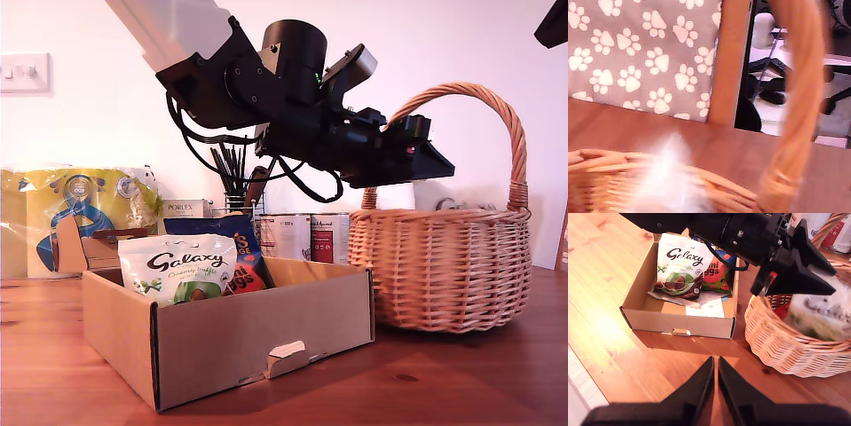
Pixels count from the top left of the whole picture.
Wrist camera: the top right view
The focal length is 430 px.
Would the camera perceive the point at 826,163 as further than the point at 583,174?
Yes

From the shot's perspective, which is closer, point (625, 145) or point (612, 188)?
point (612, 188)

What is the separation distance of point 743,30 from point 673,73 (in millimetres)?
93

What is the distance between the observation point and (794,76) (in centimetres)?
16.6

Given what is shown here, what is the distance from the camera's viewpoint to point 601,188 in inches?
9.60

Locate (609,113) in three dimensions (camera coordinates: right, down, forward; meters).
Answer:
(-0.123, 0.008, 0.523)

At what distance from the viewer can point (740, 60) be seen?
1.651ft

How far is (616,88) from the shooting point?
541 millimetres

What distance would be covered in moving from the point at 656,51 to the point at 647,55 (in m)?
0.013

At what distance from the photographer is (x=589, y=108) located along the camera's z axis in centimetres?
53.0

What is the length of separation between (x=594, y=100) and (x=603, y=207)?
0.324m

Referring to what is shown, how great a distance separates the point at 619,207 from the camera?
0.246 metres

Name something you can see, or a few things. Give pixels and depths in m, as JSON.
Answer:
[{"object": "paw-print chair", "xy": [617, 32], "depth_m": 0.523}]

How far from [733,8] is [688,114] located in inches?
5.15

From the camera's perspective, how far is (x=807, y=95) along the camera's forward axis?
16.7cm

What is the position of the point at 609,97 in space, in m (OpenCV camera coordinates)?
(-0.129, -0.012, 0.546)

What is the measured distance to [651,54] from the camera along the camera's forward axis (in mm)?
520
